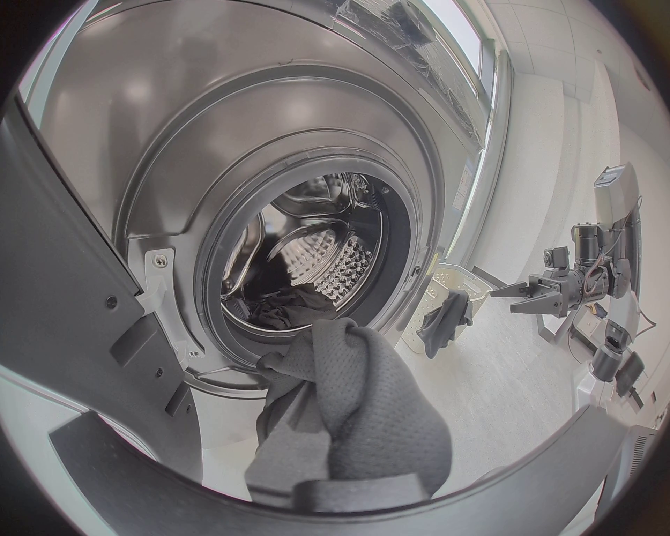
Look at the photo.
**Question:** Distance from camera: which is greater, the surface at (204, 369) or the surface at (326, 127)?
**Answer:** The surface at (204, 369) is the farther one.

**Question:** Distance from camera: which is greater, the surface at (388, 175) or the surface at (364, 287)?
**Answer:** The surface at (364, 287) is the farther one.

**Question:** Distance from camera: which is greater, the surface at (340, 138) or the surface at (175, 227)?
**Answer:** The surface at (340, 138) is the farther one.

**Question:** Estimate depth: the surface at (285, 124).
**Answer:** 10.9 cm from the camera.

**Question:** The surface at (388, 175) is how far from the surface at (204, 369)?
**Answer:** Just about 31.3 cm.

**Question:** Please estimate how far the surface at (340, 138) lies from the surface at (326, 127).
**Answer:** approx 1.6 cm

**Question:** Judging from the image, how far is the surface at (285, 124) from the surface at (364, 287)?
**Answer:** Close to 32.4 cm.

